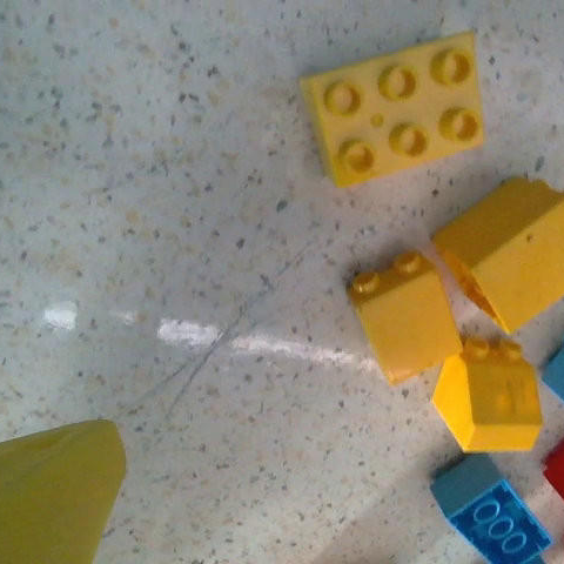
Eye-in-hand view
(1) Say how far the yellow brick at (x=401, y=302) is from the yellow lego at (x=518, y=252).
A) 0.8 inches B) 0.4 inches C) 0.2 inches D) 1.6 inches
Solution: D) 1.6 inches
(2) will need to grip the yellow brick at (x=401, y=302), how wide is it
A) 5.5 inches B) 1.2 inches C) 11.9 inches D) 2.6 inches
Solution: B) 1.2 inches
